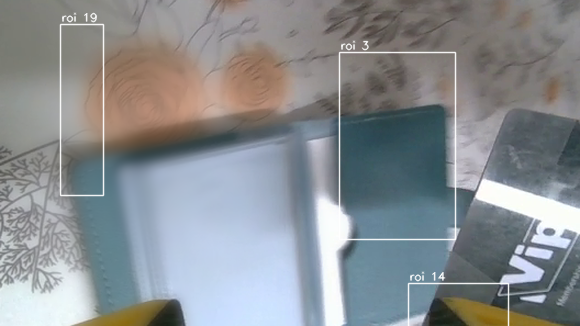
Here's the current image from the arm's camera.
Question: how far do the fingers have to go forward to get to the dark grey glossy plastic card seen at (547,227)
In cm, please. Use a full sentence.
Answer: The along-axis distance from the fingertips to the dark grey glossy plastic card seen at (547,227) works out to 3.2 cm.

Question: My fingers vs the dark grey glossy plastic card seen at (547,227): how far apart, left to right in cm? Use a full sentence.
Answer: The horizontal offset in the image from the tool tip to the dark grey glossy plastic card seen at (547,227) is 6.9 cm right.

